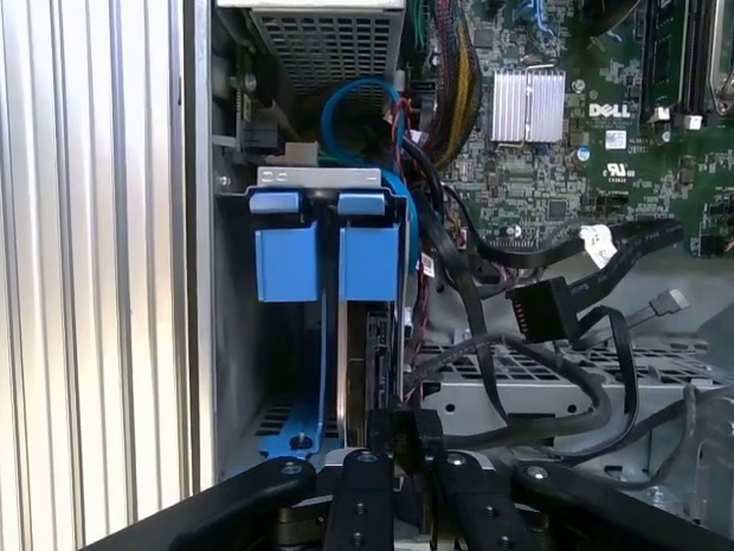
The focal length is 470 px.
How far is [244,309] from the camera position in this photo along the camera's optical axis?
210 mm

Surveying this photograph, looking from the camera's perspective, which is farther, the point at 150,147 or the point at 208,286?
the point at 150,147

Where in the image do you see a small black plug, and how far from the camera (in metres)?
[413,429], 0.139 metres

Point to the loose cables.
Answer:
(457, 273)

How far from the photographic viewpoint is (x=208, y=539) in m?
0.086

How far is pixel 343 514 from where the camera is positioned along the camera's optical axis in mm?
86

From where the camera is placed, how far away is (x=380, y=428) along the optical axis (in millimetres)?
136

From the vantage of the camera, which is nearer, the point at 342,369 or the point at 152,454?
the point at 342,369

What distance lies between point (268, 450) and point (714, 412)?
0.182 meters

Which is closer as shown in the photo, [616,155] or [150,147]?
[616,155]

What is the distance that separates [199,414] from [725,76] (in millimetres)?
357

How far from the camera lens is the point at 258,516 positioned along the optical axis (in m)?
0.096

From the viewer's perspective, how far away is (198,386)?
0.163m

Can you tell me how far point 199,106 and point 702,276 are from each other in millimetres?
327

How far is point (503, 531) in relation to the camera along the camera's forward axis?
0.263 ft

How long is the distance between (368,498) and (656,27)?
1.064 ft

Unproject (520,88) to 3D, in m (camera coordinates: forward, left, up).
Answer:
(0.289, -0.094, 0.115)

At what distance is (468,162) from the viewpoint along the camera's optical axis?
29.9 centimetres

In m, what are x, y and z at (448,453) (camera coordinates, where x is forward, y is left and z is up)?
(0.121, -0.021, -0.047)
